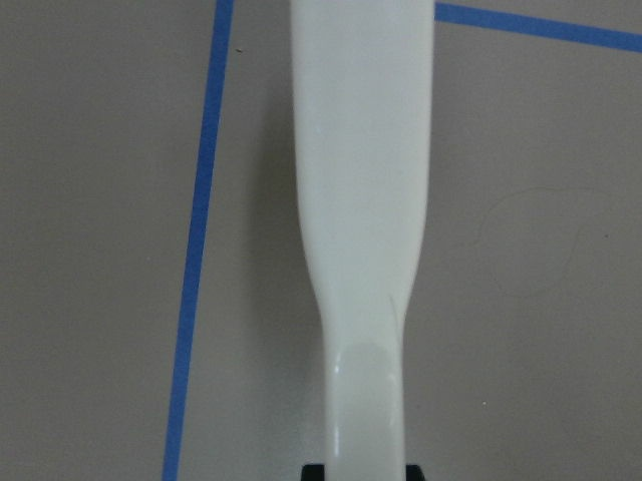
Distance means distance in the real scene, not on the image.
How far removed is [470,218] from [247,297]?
14.9 centimetres

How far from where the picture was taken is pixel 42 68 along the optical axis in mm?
272

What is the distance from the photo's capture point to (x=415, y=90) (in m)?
0.142

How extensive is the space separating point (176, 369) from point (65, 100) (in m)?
0.178

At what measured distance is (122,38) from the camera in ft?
0.887

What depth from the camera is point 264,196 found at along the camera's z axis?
285 mm

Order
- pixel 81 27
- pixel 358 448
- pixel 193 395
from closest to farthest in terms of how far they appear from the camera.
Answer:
pixel 358 448 → pixel 81 27 → pixel 193 395

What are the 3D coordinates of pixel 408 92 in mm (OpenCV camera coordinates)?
(26, -44, 140)

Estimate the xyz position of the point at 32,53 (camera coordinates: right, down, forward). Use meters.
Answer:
(-0.170, -0.109, 0.270)

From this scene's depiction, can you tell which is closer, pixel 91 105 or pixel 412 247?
pixel 412 247

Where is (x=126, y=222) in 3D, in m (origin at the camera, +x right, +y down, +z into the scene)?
(-0.120, -0.010, 0.286)

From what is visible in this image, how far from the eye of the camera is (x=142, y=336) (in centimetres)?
29.6

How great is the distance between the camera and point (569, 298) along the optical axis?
0.299 m

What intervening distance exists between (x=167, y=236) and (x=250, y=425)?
13.5cm

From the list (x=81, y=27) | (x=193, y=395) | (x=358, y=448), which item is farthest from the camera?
(x=193, y=395)

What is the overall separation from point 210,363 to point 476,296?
17.7 cm

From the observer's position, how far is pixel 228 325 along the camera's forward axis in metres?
0.296

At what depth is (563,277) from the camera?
296 mm

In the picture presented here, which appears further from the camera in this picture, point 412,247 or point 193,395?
point 193,395

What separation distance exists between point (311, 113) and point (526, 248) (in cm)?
20.6

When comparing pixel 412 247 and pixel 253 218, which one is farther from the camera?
pixel 253 218

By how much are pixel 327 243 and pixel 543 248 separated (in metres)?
0.205

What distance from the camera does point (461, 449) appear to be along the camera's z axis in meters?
0.311
